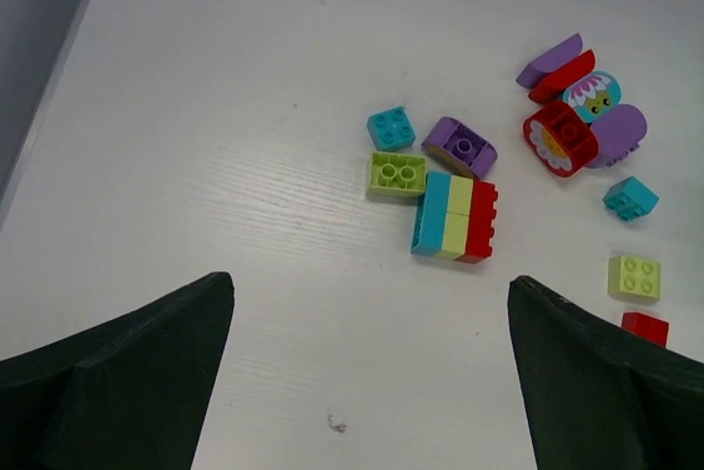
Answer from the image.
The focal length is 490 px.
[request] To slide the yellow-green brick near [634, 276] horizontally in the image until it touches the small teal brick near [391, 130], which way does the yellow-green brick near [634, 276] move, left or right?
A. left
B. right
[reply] A. left
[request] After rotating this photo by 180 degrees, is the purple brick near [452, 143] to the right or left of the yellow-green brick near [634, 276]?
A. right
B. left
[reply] A. right
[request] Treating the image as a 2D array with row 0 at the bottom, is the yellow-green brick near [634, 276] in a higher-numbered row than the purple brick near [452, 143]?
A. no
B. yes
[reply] A. no
